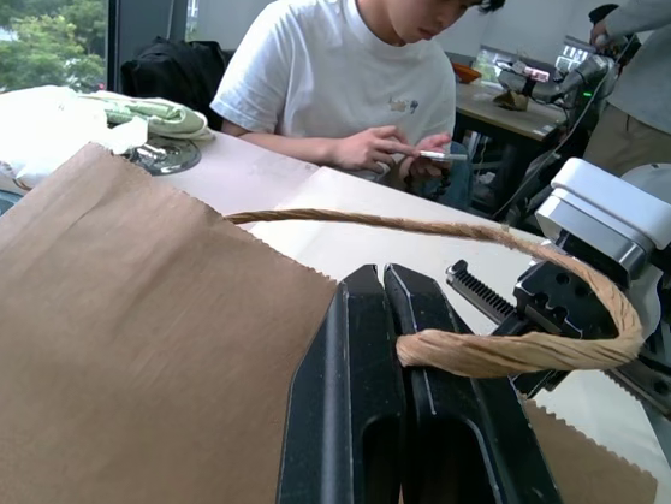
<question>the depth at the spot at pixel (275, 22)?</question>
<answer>Around 84.2 centimeters.</answer>
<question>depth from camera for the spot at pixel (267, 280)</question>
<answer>It's about 11.2 centimeters away.</answer>
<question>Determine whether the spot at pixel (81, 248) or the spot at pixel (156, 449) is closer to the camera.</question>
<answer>The spot at pixel (156, 449) is in front.</answer>
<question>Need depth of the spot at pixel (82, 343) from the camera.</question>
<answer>10.3 centimeters, roughly.</answer>
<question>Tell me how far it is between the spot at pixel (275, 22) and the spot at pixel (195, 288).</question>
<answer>Close to 84.6 centimeters.</answer>
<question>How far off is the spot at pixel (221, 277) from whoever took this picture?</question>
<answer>That's 11.1 centimeters.</answer>
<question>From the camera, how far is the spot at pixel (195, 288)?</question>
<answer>The camera is 10.9 centimeters from the spot at pixel (195, 288).</answer>
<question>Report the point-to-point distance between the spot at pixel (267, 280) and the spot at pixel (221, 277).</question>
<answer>They're about 1.1 centimeters apart.</answer>
